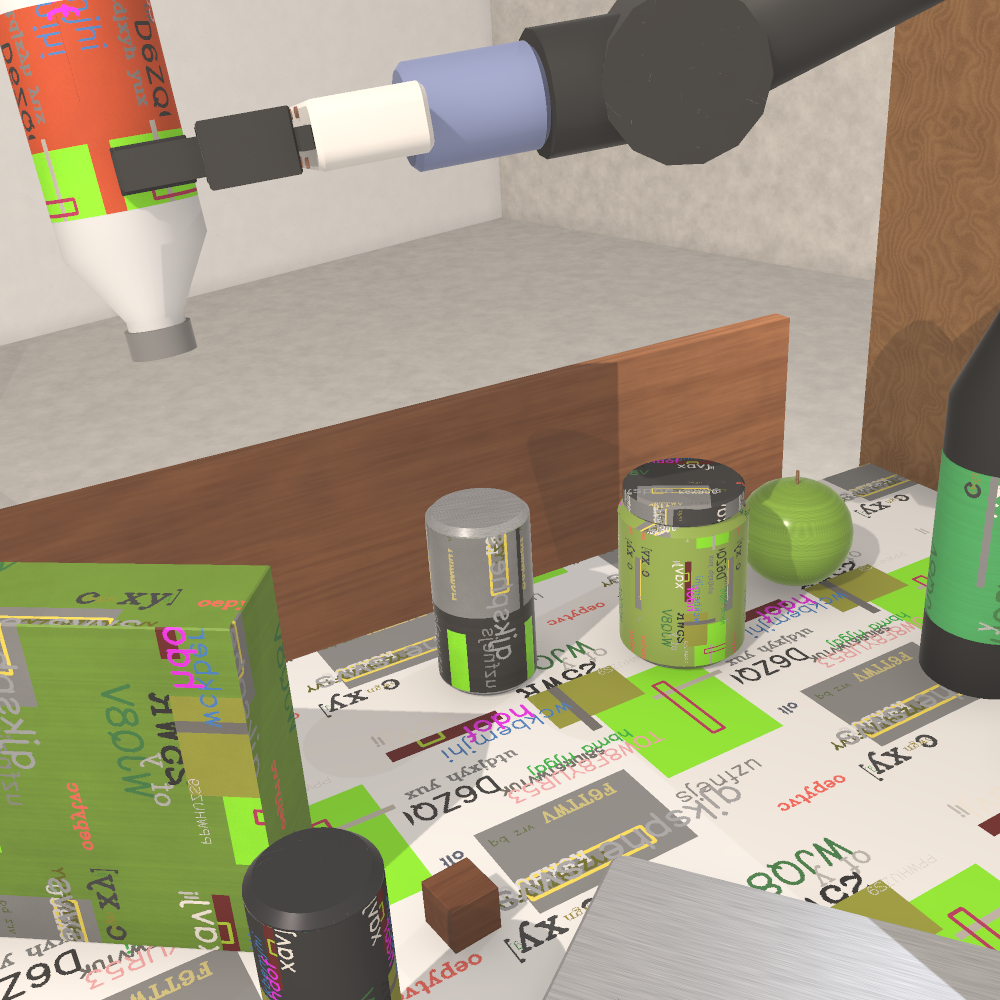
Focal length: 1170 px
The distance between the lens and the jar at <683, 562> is 29 inches.
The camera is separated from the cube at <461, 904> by 22 inches.
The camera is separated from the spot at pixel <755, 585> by 34 inches.
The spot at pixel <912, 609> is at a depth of 33 inches.
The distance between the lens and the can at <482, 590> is 29 inches.
